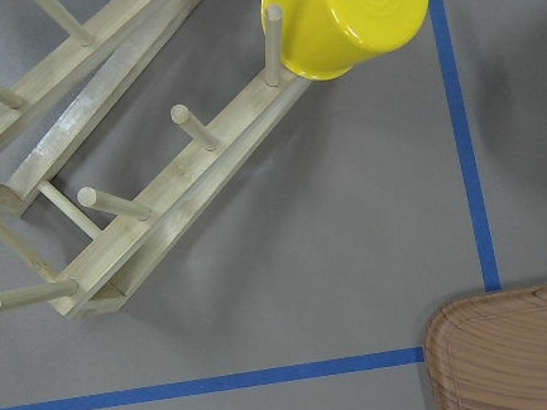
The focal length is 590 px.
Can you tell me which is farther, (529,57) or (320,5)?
(529,57)

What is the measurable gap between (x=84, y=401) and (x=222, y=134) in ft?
0.709

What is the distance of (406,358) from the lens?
1.277 feet

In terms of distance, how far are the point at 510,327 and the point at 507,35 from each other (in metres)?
0.195

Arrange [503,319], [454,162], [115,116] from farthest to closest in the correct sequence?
[115,116] → [454,162] → [503,319]

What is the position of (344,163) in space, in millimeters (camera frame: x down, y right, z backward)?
(-29, 49, -408)

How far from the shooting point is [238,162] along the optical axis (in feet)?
1.310

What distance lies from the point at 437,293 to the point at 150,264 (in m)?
0.193

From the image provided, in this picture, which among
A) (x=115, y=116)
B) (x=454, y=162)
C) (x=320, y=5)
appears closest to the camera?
(x=320, y=5)

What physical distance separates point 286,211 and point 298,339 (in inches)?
3.48

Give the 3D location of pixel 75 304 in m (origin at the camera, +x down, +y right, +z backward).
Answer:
(0.054, -0.108, -0.313)

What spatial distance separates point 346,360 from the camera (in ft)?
1.288

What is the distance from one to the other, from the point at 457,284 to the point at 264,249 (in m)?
0.131

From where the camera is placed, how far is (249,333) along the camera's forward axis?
400mm

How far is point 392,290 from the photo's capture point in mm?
395

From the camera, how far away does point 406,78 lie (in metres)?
0.410

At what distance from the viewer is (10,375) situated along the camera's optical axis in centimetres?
41.3

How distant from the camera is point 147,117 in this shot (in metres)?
0.424

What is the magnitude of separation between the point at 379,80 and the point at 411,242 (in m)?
0.114

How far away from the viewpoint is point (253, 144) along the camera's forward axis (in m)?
0.400

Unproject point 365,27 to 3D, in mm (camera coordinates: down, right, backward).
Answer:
(-91, 47, -305)

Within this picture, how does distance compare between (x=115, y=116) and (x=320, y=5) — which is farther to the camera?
(x=115, y=116)

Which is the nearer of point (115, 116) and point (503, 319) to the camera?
point (503, 319)
